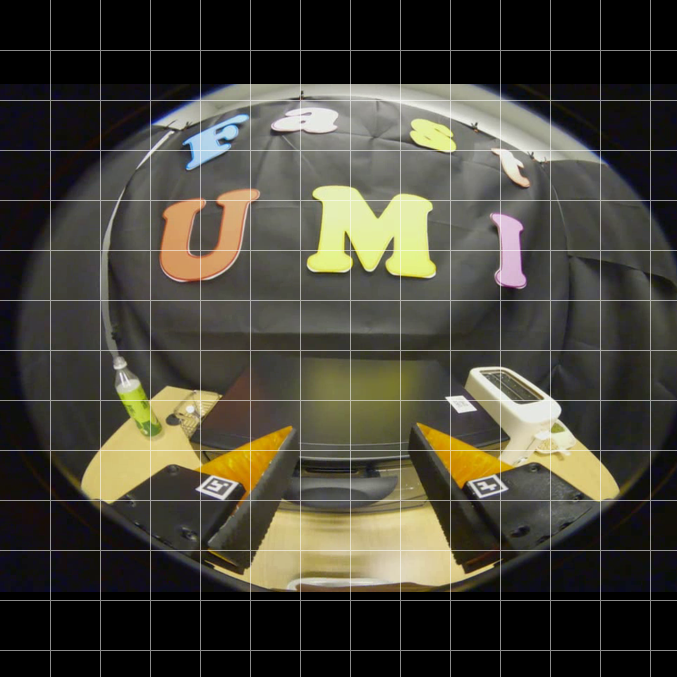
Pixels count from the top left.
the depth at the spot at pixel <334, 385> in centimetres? 27.0cm
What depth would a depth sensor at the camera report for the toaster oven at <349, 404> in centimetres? 23.0cm
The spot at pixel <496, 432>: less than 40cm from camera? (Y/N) Y
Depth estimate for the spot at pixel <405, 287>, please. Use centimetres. 53.5cm
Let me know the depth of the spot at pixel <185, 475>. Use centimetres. 6.2cm
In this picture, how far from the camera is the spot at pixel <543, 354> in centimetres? 59.6cm
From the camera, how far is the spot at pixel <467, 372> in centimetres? 59.3cm
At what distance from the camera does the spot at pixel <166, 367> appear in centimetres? 53.5cm
